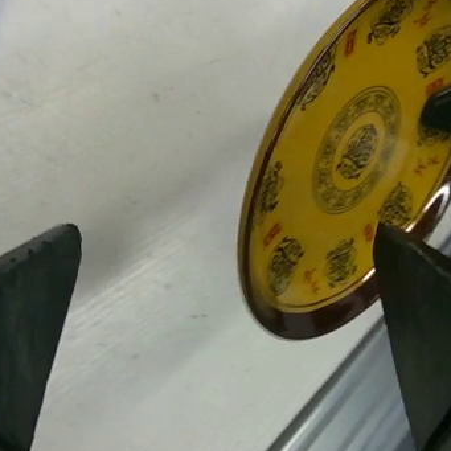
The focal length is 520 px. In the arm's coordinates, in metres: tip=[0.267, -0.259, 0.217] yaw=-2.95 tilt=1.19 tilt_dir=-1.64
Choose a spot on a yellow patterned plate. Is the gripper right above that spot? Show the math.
Yellow patterned plate: at (345, 163)
Where the gripper would land: (44, 289)
Offset right in the picture ≈ 0.069 m
Offset up in the picture ≈ 0.045 m
Picture right, in the arm's axes = (cos(yaw), sin(yaw)) = (cos(-2.95), sin(-2.95)) = (-0.982, -0.190)
Picture up, in the arm's axes = (-sin(yaw), cos(yaw)) = (0.190, -0.982)
Move = offset right * picture right + offset up * picture up = 0.069 * (-0.982, -0.190) + 0.045 * (0.190, -0.982) = (-0.059, -0.057) m
New position = tip + move = (0.267, -0.259) + (-0.059, -0.057) = (0.208, -0.316) m
Distance to move = sqrt((-0.059)^2 + (-0.057)^2) = 0.082 m
Lined up (within 0.02 m)? 0.082 >= 0.02, so no
